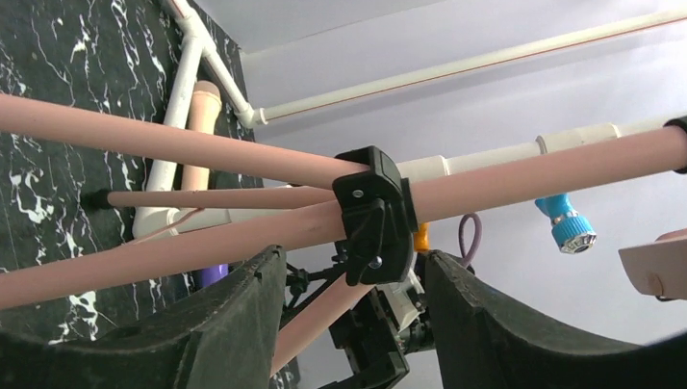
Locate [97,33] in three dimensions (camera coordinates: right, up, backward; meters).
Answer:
(-0.265, 0.174, -0.460)

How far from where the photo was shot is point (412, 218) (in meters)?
0.172

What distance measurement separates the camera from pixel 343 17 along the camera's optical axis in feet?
2.905

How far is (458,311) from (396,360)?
0.341 metres

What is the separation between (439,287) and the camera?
0.400 feet

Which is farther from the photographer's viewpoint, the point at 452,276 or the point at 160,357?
the point at 452,276

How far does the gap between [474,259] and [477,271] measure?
23mm

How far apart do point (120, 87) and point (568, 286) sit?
78.1 cm

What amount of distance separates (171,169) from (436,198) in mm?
397

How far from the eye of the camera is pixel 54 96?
1.247 feet

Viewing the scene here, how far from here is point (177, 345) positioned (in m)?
0.065

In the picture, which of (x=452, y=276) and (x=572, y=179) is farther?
(x=572, y=179)

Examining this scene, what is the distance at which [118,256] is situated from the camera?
0.202m

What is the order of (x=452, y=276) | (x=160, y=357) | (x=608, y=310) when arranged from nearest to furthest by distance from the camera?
1. (x=160, y=357)
2. (x=452, y=276)
3. (x=608, y=310)

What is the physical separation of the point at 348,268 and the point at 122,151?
0.313 ft

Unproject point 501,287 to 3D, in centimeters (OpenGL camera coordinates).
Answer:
(30.3, -17.7, -77.6)

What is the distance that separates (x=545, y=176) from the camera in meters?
0.168

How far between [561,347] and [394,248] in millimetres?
113

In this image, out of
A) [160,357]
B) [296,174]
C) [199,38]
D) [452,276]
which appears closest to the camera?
[160,357]

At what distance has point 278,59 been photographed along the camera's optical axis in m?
0.931

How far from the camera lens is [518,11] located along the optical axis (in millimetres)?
835

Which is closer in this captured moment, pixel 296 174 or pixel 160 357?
pixel 160 357

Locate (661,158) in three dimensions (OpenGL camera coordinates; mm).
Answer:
(128, 15, -161)
